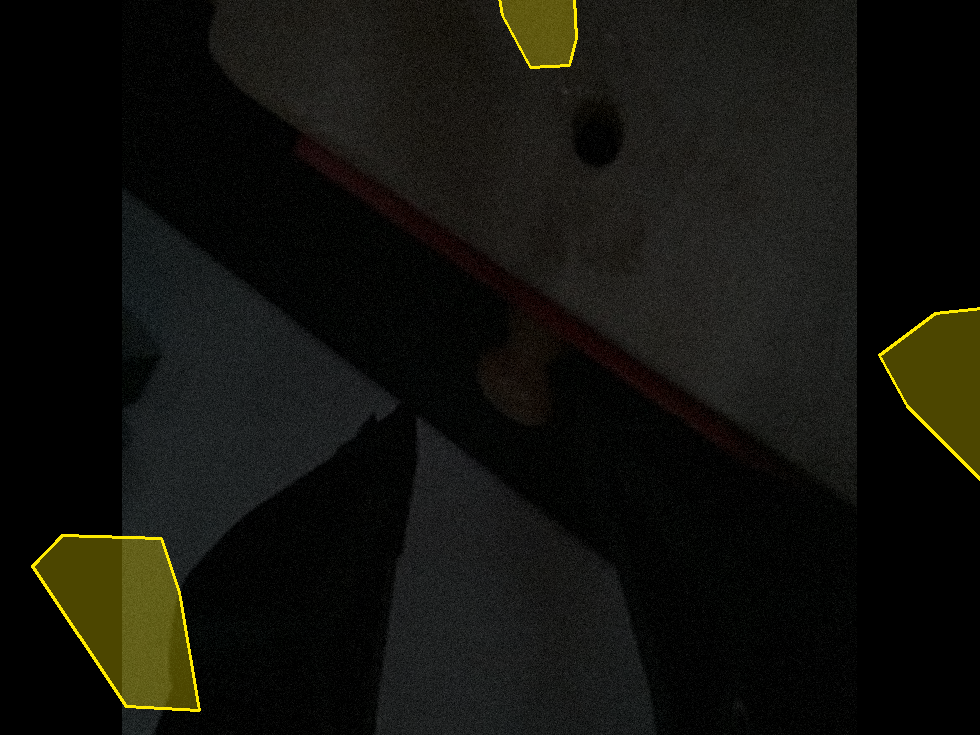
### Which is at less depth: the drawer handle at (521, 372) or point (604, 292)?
point (604, 292)

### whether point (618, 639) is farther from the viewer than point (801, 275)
Yes.

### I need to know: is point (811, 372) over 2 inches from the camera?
Yes.

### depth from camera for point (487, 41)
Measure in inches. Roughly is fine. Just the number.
4

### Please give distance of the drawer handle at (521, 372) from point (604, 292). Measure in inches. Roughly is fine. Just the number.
2

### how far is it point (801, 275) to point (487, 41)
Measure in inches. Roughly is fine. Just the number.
3

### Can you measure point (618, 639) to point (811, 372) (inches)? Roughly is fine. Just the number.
5

